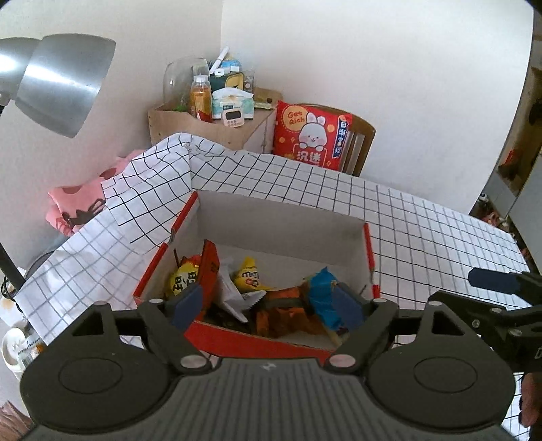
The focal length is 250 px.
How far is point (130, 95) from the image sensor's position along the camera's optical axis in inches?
24.19

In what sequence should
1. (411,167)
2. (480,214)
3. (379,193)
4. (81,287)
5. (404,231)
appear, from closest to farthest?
(81,287)
(404,231)
(379,193)
(411,167)
(480,214)

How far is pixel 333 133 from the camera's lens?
3.537 ft

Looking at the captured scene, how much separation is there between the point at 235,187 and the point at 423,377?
0.571 meters

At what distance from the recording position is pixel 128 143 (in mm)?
681

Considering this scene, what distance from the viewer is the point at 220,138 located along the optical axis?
2.346ft

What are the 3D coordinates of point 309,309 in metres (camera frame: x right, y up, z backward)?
(0.056, -0.112, -0.327)

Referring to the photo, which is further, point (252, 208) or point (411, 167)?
point (411, 167)

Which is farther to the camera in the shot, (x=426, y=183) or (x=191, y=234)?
(x=426, y=183)

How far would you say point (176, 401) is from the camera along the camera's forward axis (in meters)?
0.044

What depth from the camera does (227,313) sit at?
0.310 m

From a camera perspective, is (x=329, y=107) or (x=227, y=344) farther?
(x=329, y=107)

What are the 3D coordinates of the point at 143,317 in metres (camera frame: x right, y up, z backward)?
(-0.046, -0.034, -0.082)

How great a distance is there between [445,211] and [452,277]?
268mm

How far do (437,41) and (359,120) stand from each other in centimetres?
60.6

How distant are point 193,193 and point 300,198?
0.275 meters

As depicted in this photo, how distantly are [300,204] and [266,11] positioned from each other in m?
1.001

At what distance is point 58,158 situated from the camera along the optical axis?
438 millimetres

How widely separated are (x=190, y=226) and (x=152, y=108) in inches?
23.68

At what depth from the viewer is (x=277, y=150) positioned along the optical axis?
45.44 inches

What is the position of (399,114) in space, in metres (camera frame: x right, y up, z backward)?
(0.648, 0.545, -1.041)

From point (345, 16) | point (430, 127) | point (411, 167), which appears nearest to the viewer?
point (345, 16)

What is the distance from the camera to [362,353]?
0.062 metres
